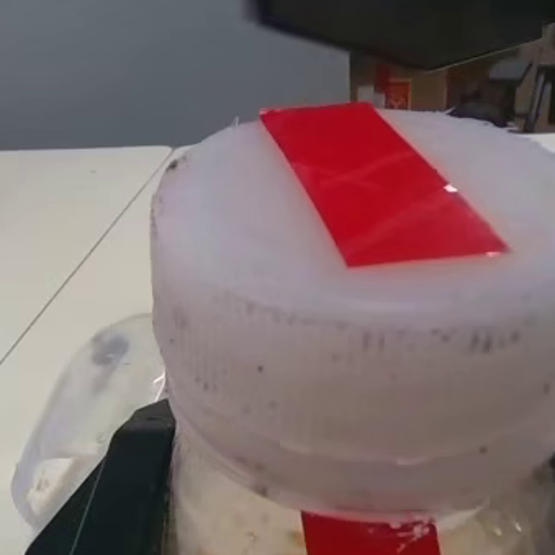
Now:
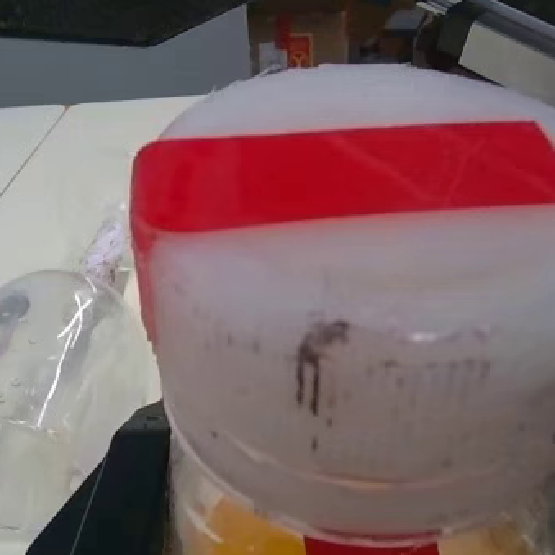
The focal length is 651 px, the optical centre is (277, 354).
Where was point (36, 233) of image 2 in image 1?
[138, 272]
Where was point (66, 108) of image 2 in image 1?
[173, 151]
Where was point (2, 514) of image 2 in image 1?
hidden
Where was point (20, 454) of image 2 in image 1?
hidden
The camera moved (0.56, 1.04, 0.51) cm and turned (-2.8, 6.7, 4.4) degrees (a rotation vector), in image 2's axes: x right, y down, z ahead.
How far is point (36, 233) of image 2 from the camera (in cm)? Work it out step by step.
Same point in image 1: (138, 272)
Lens distortion: small
Without the rotation = (138, 272) rotated by (2.8, -6.7, -4.4) degrees = (47, 251)
Parallax in y = 251 - 233 = 18 px
Pixels from centre = 251 - 354 = -103 px
Depth = (focal length * move down - pixels from centre * move ahead) / parallax = (651 * 1.04 - (-103) * 0.51) / 18 = (677.04 - (-52.53)) / 18 = 729.57 / 18 = 40.5 cm
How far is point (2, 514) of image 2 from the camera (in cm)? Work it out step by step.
Same point in image 1: hidden, so can't triangulate
Depth by eye ≈ 23.5 cm
